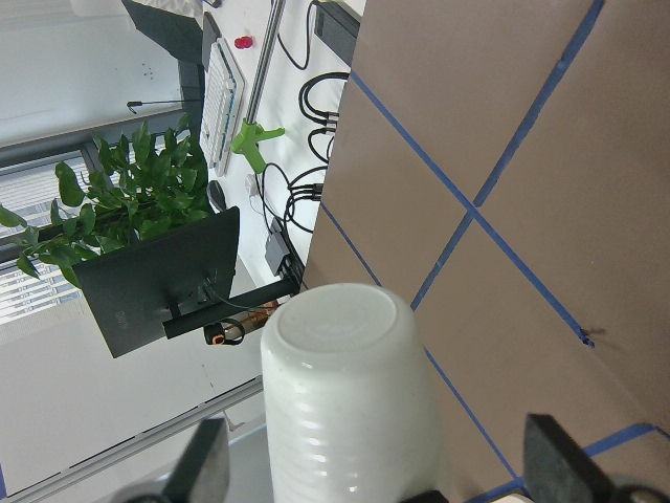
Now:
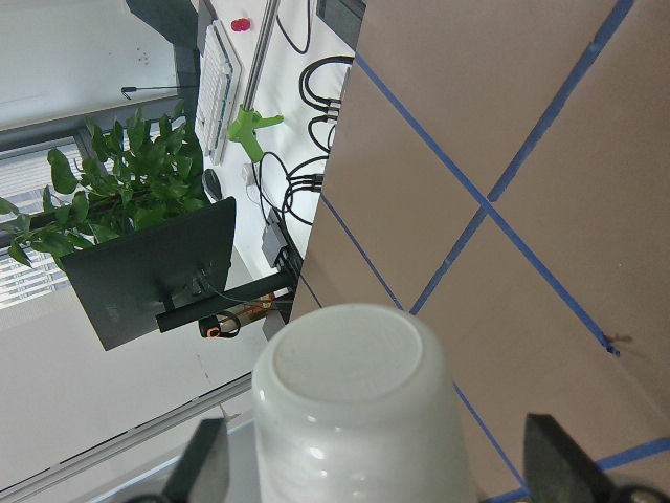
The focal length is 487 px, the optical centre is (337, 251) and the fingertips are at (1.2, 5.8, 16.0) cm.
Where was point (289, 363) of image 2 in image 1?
[290, 327]
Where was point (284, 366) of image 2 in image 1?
[286, 329]
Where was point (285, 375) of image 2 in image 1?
[287, 335]
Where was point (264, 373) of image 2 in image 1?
[270, 334]
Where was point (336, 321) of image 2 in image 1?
[328, 295]
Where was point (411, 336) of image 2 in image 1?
[388, 305]
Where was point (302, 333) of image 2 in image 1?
[300, 306]
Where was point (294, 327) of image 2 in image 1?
[294, 301]
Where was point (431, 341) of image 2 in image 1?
[404, 308]
